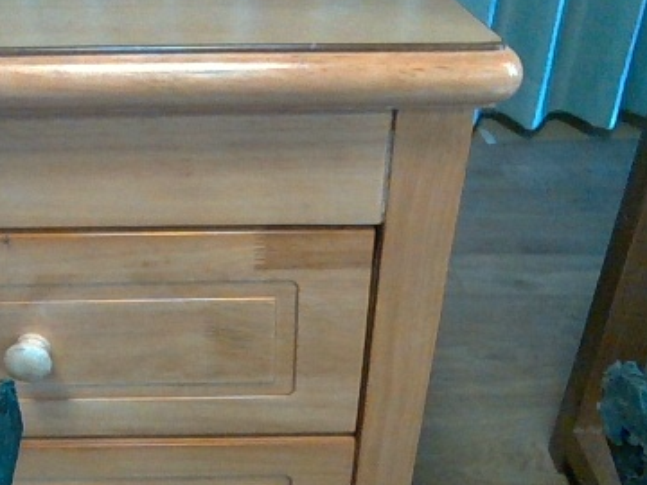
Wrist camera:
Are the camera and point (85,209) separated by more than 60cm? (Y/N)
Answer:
N
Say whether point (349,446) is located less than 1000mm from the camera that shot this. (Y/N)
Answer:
Y
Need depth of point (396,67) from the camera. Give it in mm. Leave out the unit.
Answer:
314
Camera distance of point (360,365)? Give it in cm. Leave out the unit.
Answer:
41.4
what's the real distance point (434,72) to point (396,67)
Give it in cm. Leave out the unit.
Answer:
1.7
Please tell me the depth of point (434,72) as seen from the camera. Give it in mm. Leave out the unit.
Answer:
316
